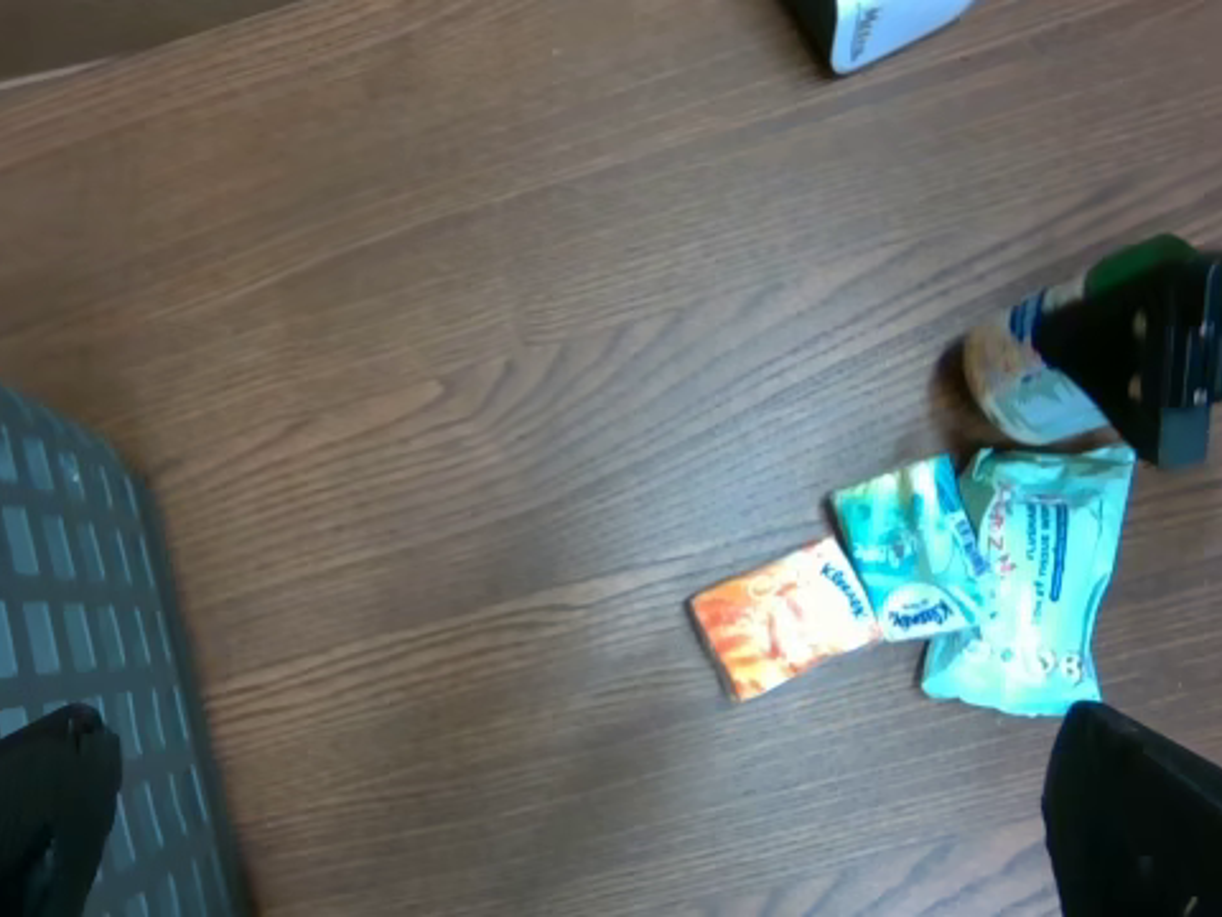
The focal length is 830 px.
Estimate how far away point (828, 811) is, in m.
0.39
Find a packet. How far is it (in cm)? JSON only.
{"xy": [1014, 666], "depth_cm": 36.8}
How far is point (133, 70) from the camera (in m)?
0.50
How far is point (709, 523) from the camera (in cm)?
41.6
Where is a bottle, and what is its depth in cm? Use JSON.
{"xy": [1037, 403], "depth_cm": 36.0}
